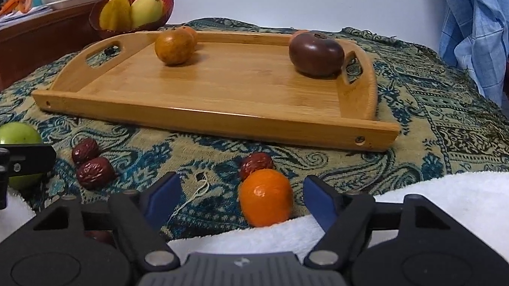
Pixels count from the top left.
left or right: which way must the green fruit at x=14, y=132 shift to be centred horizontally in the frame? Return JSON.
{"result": "right"}
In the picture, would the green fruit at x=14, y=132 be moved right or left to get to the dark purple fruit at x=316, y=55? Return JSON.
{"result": "right"}
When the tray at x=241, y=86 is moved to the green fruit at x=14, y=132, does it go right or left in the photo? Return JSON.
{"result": "left"}
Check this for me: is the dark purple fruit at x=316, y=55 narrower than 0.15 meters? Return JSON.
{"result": true}
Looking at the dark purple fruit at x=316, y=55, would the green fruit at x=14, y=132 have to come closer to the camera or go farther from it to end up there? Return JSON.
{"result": "farther"}
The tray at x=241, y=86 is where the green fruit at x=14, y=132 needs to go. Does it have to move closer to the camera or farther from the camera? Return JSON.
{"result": "farther"}
